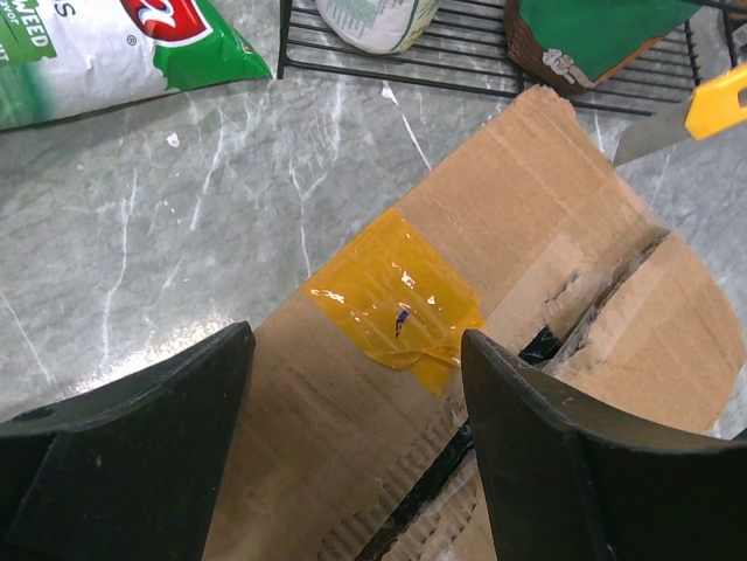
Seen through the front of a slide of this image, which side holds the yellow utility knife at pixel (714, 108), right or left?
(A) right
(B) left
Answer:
(A)
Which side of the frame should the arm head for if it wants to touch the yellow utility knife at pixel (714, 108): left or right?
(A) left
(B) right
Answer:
(B)
